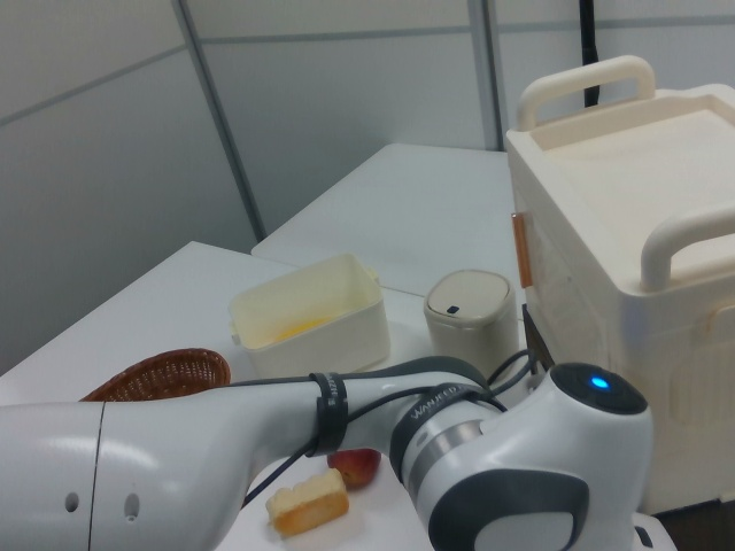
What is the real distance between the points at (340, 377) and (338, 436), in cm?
4.7
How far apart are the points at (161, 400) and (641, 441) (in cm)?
32.6
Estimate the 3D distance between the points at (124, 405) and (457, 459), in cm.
22.1
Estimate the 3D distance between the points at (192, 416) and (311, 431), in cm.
12.4
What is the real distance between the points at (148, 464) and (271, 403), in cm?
12.3
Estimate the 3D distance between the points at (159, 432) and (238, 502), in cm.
7.2
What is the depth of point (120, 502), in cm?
38.4
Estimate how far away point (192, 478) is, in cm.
40.3
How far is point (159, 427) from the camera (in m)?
0.41
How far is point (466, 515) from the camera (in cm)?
46.0
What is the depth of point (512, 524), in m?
0.46
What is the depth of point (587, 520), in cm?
49.7
